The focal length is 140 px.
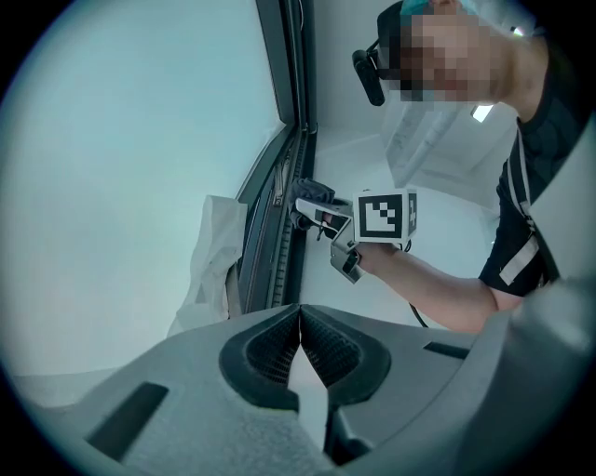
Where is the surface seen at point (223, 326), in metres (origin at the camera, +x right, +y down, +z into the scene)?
(-0.043, 0.053, 0.068)

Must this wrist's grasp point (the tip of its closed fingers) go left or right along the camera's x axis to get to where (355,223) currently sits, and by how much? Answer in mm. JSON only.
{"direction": "right", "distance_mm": 63}

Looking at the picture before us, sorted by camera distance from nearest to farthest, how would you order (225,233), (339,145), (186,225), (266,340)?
(266,340)
(186,225)
(225,233)
(339,145)

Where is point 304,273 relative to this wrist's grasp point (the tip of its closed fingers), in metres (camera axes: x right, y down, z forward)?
(0.005, 0.035, 0.206)

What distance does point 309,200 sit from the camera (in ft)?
0.812

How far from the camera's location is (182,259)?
0.203 meters

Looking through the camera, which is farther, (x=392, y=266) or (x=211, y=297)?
(x=211, y=297)

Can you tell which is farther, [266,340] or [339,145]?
[339,145]

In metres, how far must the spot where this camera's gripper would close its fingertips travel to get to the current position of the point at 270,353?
0.051

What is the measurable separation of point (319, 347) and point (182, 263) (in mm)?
250

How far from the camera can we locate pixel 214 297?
21.7 cm

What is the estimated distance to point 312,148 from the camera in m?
0.416

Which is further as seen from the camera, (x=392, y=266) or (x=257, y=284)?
(x=257, y=284)

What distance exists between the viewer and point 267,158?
35.7 cm

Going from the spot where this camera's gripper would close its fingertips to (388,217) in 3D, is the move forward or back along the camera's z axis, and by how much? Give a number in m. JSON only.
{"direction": "forward", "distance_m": 0.031}

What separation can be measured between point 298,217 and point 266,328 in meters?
0.214

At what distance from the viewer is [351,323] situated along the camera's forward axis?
0.237ft

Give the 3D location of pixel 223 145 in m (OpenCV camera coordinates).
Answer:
(-0.151, -0.181, 0.233)

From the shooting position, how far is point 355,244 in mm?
182

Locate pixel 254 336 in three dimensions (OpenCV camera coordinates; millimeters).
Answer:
(-22, 52, 61)

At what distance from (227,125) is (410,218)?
35.1 cm

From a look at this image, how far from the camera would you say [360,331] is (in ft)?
0.210

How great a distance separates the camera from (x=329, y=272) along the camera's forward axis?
311mm

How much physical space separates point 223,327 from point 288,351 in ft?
0.174

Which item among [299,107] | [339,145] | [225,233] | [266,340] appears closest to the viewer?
[266,340]

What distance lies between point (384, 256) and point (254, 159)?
15.08 inches

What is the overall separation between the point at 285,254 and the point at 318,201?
123 mm
